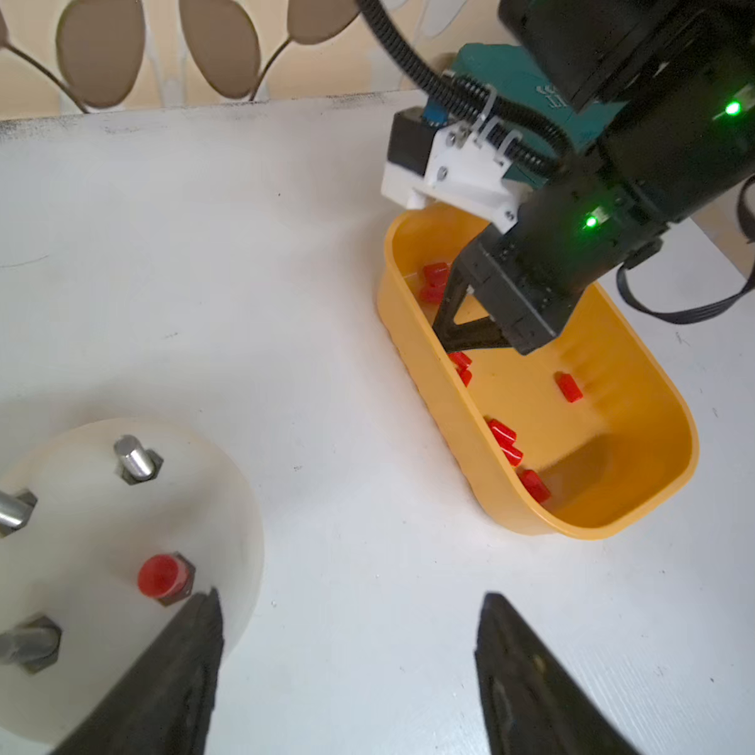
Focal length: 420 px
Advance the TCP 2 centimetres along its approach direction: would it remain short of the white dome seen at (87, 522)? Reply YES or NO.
YES

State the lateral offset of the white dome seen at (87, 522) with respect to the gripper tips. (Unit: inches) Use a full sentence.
I need to move sideways to line up with the white dome seen at (87, 522), and the move is 3 inches left.

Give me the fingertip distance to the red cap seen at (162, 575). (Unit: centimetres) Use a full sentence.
The red cap seen at (162, 575) sits 6 centimetres from the gripper's fingertips.

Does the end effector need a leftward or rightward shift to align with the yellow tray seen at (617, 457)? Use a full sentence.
To center on the yellow tray seen at (617, 457), the arm must translate right.

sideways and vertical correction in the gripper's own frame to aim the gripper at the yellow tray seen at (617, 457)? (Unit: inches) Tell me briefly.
It's 8 inches right and 4 inches down.

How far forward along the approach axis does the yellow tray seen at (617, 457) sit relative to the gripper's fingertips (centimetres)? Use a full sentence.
In the gripper's forward direction, the gap from the tips to the yellow tray seen at (617, 457) measures 20 centimetres.

